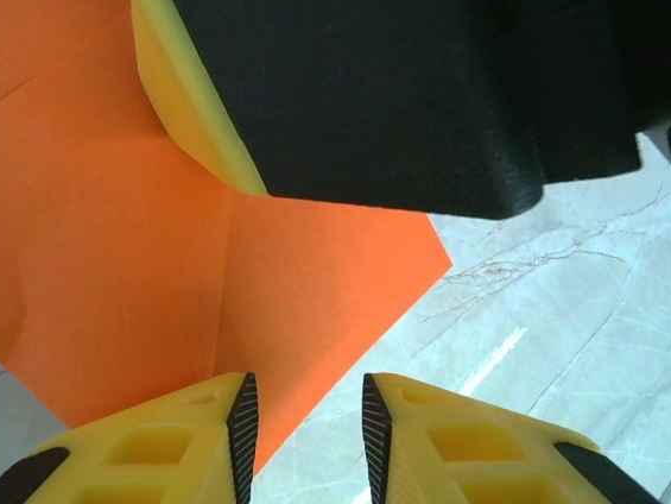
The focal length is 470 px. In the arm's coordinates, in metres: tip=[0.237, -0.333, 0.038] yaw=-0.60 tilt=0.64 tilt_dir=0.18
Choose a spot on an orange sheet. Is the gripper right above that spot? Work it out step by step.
Orange sheet: at (96, 260)
Spot straight below the gripper: (269, 368)
Gap right in the picture ≈ -0.037 m
Gap up in the picture ≈ 0.027 m
Picture right, in the arm's axes = (cos(yaw), sin(yaw)) = (cos(-0.60), sin(-0.60)) = (0.825, -0.565)
Picture up, in the arm's axes = (-sin(yaw), cos(yaw)) = (0.565, 0.825)
Move = gap right * picture right + gap up * picture up = -0.037 * (0.825, -0.565) + 0.027 * (0.565, 0.825) = (-0.015, 0.043) m
Target = tip + move = (0.237, -0.333) + (-0.015, 0.043) = (0.222, -0.290) m
Distance to move = sqrt((-0.015)^2 + 0.043^2) = 0.046 m
Lined up (within 0.02 m)? 0.046 >= 0.02, so no
